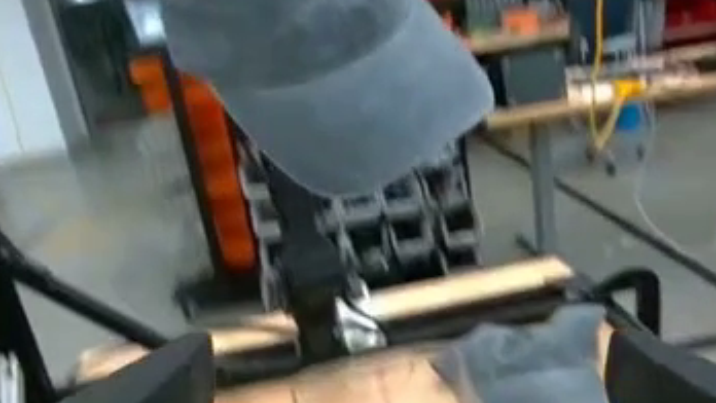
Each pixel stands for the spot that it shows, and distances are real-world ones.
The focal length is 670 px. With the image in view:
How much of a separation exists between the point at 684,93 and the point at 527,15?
8.060ft

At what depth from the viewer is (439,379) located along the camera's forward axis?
785mm

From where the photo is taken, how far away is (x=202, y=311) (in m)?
2.940

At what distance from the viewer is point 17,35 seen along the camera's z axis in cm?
527.6

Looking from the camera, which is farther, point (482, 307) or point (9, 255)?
point (482, 307)

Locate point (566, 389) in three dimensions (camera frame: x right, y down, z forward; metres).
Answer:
(0.209, 0.189, 0.657)

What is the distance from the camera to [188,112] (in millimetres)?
2754

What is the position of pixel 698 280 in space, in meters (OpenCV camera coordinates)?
(1.350, 0.317, 2.634)

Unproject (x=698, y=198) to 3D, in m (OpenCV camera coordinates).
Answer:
(1.738, -0.012, 3.418)

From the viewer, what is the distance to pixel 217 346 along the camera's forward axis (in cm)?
92.6

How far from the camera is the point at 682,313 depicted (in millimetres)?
2419

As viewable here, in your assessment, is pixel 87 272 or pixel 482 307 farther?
pixel 87 272

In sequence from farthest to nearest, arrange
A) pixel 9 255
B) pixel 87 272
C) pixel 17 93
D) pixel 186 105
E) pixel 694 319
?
pixel 17 93, pixel 87 272, pixel 186 105, pixel 694 319, pixel 9 255

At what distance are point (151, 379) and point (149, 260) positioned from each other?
3.811 m

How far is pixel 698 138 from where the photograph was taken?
431.8 cm

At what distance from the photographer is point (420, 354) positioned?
0.846 m

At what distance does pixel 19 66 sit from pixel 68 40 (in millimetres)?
466

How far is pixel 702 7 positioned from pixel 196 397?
565.9 cm

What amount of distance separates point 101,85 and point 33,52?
0.572m

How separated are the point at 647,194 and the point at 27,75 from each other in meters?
4.700

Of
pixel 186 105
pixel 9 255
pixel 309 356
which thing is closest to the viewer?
pixel 9 255

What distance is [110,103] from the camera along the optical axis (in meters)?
5.509

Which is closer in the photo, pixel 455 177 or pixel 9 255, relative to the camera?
pixel 9 255
